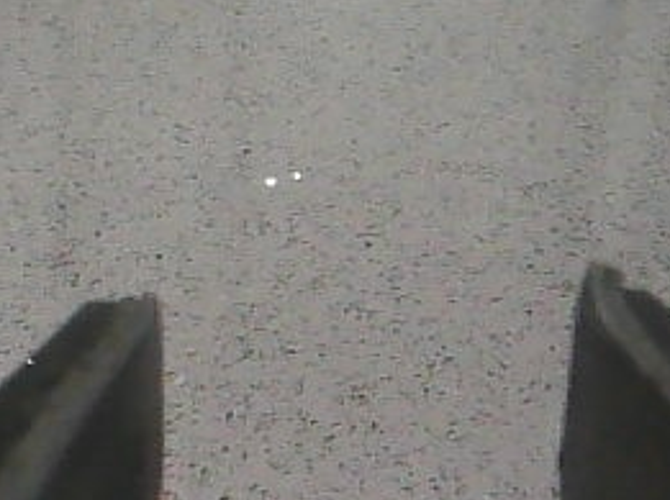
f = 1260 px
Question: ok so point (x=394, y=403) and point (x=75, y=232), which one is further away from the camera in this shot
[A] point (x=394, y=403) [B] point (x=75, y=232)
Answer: B

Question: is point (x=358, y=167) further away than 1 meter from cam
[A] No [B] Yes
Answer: A

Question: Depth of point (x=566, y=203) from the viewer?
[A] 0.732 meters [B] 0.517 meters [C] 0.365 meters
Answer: B

